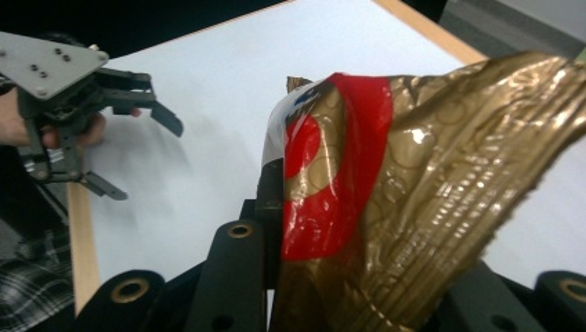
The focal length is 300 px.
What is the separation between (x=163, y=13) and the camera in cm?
60.4

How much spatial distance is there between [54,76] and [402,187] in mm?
278

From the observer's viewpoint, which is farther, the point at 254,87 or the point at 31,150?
the point at 254,87

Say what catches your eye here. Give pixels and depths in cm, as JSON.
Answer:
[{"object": "bag", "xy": [427, 180], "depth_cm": 5.9}]

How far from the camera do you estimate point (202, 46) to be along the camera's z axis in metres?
0.471

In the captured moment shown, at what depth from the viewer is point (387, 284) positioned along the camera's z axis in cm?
6.0

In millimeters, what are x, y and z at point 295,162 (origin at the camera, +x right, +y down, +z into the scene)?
(1, -1, 75)

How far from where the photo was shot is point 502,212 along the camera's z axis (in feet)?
0.180

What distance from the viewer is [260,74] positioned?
0.429 meters

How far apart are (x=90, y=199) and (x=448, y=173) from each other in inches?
14.87

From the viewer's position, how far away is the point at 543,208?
296 millimetres

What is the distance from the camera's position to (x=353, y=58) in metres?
0.433

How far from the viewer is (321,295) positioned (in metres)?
0.071

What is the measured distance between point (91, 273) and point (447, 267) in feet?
1.090

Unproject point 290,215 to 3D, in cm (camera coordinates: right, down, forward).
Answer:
(0.0, 1.2, 7.3)

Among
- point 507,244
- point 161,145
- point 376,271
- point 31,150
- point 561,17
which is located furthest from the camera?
point 561,17

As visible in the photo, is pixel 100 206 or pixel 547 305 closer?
pixel 547 305

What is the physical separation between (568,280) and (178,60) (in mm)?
493
